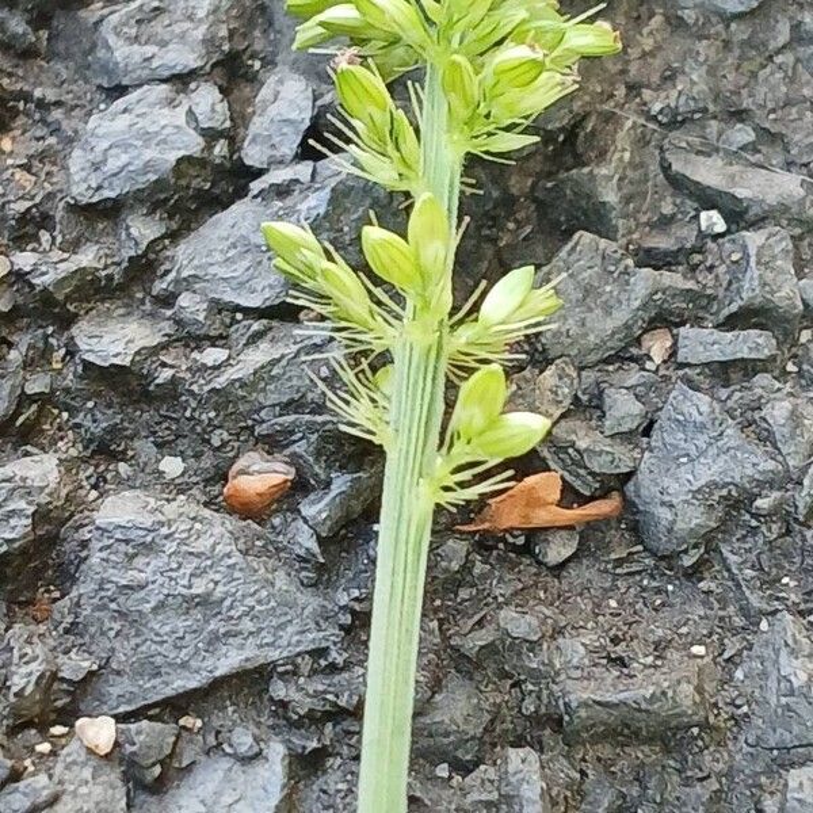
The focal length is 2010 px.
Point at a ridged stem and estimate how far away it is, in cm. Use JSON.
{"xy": [407, 504], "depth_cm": 6.4}
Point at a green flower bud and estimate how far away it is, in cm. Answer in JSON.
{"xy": [430, 237], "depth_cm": 6.2}
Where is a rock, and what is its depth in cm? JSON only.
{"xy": [182, 603], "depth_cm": 7.0}
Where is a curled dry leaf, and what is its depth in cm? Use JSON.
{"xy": [539, 507], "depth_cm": 7.2}
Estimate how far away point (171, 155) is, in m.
0.074
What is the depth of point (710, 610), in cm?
7.1
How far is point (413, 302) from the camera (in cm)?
6.3
